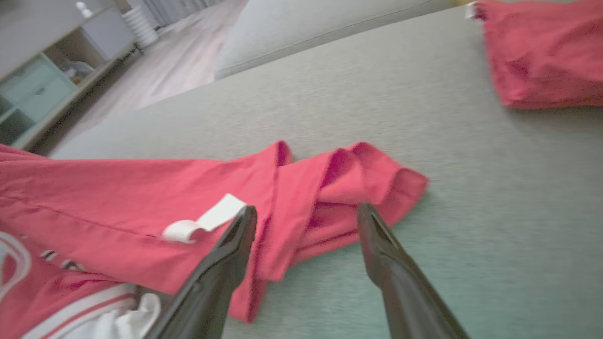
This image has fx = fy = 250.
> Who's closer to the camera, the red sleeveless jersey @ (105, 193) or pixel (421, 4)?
red sleeveless jersey @ (105, 193)
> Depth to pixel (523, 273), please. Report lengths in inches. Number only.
4.8
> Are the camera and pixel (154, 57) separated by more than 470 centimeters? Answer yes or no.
No
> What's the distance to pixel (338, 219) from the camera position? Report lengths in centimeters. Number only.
15.6
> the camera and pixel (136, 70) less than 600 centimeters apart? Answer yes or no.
Yes
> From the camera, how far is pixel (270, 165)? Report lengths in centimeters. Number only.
19.8
